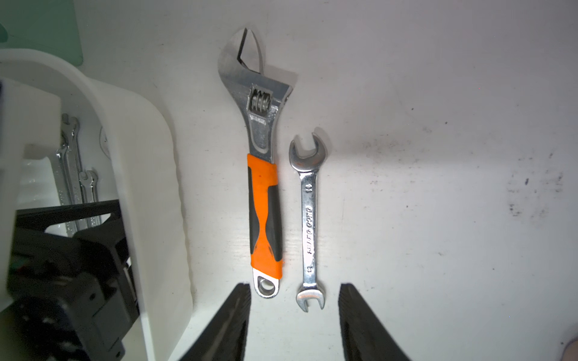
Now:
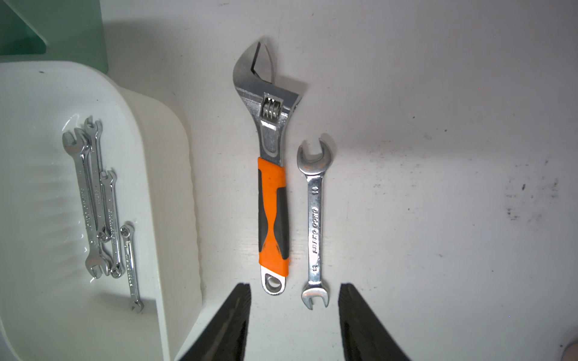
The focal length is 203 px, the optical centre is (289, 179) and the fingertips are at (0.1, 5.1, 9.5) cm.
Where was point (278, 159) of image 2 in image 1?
[269, 156]
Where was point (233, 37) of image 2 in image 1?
[217, 23]
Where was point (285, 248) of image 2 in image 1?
[278, 249]
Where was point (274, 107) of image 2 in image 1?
[263, 99]
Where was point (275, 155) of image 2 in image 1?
[265, 151]
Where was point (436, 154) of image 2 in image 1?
[436, 148]
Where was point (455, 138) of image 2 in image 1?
[455, 131]
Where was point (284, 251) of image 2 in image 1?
[277, 252]
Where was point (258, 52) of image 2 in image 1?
[245, 40]
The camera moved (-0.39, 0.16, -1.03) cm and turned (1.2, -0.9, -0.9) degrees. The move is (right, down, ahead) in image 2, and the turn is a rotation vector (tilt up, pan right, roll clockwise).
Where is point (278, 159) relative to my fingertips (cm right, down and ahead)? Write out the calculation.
Same point in image 1: (269, 156)
Lens distortion: small
Without the rotation = (269, 156) rotated by (-1.2, 0.9, 0.9) degrees = (273, 160)
Disparity in x = 273 - 278 = -5 px, too small to triangulate
Estimated depth ≈ 16.9 cm
Right of the camera ≈ -0.9 cm
Down from the camera ≈ -1.5 cm
From the fingertips = (right, down, depth) - fingertips = (-0.9, -1.5, 16.9) - (0.1, 5.1, 9.5) = (-1.0, -6.6, 7.4) cm
Is that point where the fingertips would close? no
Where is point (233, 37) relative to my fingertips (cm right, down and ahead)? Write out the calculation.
Same point in image 1: (217, 23)
Lens distortion: small
Without the rotation = (217, 23) rotated by (-1.2, 0.9, 0.9) degrees = (224, 29)
Disparity in x = 224 - 233 = -9 px, too small to triangulate
Estimated depth ≈ 16.5 cm
Right of the camera ≈ -4.6 cm
Down from the camera ≈ -10.8 cm
From the fingertips = (right, down, depth) - fingertips = (-4.6, -10.8, 16.5) - (0.1, 5.1, 9.5) = (-4.7, -15.9, 7.0) cm
Is that point where the fingertips would close? no
